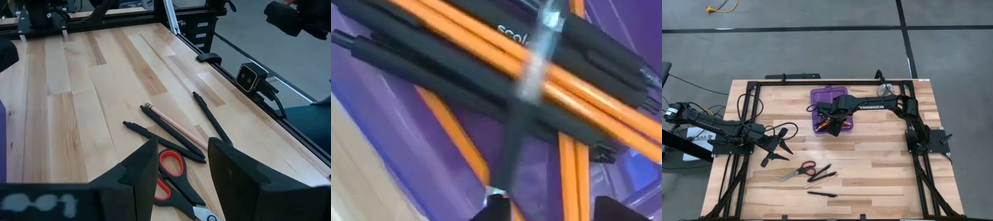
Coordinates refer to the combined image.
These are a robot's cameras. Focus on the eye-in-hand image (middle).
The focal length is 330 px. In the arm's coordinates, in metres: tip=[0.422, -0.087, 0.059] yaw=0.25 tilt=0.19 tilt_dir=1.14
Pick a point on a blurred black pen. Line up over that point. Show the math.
Blurred black pen: pixel (527, 89)
Going straight down, the gripper lands at: (526, 160)
Error right in the picture ≈ -0.004 m
Error up in the picture ≈ 0.037 m
Picture right, in the arm's axes = (cos(yaw), sin(yaw)) = (cos(0.25), sin(0.25)) = (0.969, 0.247)
Picture up, in the arm's axes = (-sin(yaw), cos(yaw)) = (-0.247, 0.969)
Move = error right × picture right + error up × picture up = -0.004 × (0.969, 0.247) + 0.037 × (-0.247, 0.969) = (-0.013, 0.035) m
Goal = tip + move = (0.422, -0.087) + (-0.013, 0.035) = (0.409, -0.052) m
Distance to move = √((-0.013)² + 0.035²) = 0.037 m
Already lined up (within 0.02 m)? 0.037 ≥ 0.02, so no
